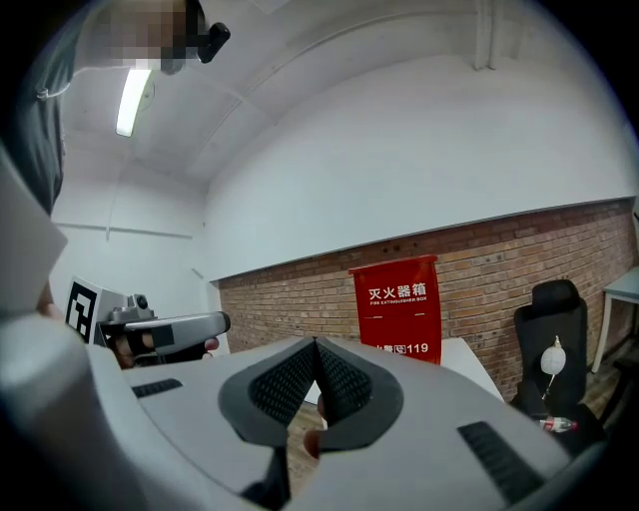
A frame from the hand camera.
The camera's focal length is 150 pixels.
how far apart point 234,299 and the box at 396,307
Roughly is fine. 194 cm
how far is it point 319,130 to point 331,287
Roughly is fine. 136 cm
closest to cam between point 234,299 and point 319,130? point 319,130
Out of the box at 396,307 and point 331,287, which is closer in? the box at 396,307
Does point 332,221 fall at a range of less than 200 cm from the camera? yes
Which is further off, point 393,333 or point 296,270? point 296,270
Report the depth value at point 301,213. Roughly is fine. 115 cm
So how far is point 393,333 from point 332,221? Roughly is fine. 77 cm
